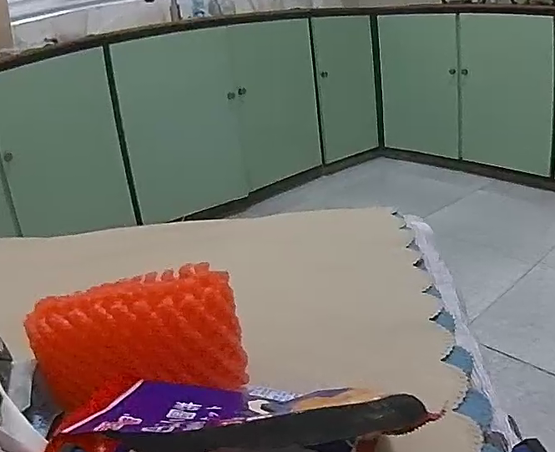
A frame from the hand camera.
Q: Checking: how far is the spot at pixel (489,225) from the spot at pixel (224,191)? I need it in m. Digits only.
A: 1.02
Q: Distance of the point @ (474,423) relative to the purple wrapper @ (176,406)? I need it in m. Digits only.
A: 0.14
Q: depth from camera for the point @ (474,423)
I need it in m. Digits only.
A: 0.22
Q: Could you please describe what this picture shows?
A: A beige-covered surface with a scalloped edge holds an orange foam net and a purple package, with green cabinets and a pale tiled floor behind it.
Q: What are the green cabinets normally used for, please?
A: Storing household items
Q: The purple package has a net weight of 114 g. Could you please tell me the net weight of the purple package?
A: The purple package has a net weight of 114 g.
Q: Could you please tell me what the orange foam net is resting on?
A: The orange foam net is on the beige covering.
